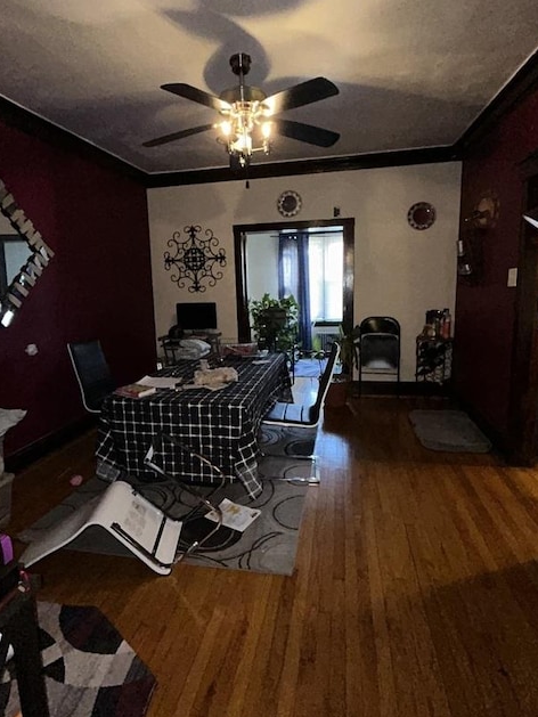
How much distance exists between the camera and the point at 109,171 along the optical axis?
4179mm

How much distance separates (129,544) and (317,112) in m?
3.32

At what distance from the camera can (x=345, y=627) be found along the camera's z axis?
1713mm

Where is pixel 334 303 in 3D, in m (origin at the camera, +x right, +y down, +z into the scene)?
(1.20, -1.03, 7.43)

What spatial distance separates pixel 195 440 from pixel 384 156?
370cm

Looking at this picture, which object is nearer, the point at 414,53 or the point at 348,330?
the point at 414,53

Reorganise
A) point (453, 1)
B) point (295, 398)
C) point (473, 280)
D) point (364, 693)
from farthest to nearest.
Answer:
point (295, 398) → point (473, 280) → point (453, 1) → point (364, 693)

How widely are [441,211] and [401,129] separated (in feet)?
3.59

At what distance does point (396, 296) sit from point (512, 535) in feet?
9.63

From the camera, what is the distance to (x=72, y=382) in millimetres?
3710

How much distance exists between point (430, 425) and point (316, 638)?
98.8 inches

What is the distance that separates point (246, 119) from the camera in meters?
2.19

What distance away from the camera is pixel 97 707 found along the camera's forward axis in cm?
142

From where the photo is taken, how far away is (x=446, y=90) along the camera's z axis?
115 inches

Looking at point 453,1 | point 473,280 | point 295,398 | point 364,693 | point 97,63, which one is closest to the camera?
point 364,693

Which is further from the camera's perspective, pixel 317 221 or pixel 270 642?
pixel 317 221

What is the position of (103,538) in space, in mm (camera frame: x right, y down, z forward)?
(-935, 1006, 2302)

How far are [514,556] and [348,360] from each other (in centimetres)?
250

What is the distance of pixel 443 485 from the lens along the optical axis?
2.78 meters

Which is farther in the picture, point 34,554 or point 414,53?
point 414,53

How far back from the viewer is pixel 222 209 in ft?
15.9

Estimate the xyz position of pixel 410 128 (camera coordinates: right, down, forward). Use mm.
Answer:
(1308, -2135, 3651)

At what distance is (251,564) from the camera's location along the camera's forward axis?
2052mm
